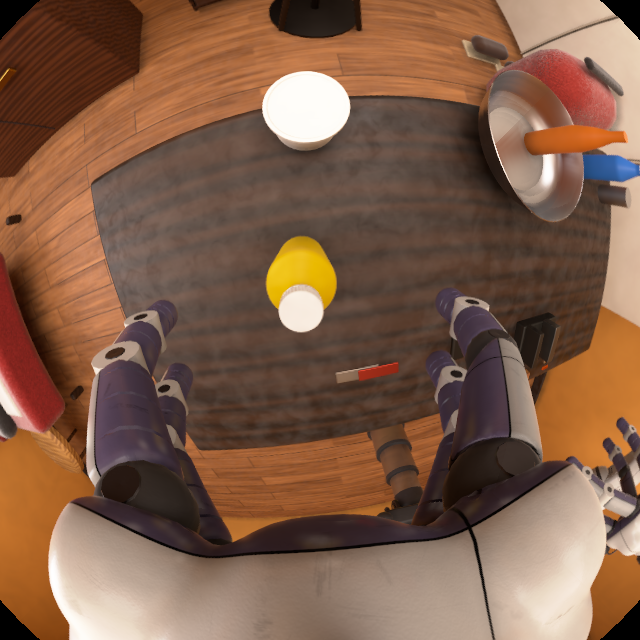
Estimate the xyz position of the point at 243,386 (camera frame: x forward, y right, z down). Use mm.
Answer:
(507, -160, 139)

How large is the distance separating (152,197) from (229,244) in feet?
0.57

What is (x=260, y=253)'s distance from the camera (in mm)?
404

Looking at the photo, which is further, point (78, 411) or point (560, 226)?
point (78, 411)

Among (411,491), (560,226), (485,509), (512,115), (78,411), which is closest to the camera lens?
(485,509)

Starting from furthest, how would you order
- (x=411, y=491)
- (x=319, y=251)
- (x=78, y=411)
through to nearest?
1. (x=78, y=411)
2. (x=411, y=491)
3. (x=319, y=251)

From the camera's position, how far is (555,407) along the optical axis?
133.0 cm

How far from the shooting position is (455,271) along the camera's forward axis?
43.7 cm

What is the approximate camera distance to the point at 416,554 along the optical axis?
26 mm

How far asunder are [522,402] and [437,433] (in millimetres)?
1980

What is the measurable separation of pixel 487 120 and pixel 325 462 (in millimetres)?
1985

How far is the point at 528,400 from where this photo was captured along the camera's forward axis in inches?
2.45

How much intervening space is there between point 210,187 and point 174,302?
21.7cm

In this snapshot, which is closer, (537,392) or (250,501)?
(537,392)

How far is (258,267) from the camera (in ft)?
1.35

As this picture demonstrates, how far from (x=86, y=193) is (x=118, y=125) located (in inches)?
15.65

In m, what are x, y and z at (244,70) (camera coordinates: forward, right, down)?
(0.716, -0.335, -1.108)

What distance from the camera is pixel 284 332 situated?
0.46 metres

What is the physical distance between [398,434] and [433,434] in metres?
0.99

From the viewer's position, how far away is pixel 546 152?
0.29 metres

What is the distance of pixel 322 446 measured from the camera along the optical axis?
5.254 feet

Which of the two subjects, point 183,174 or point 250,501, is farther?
point 250,501

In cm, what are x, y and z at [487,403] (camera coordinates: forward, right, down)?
(6.6, 5.3, 2.6)
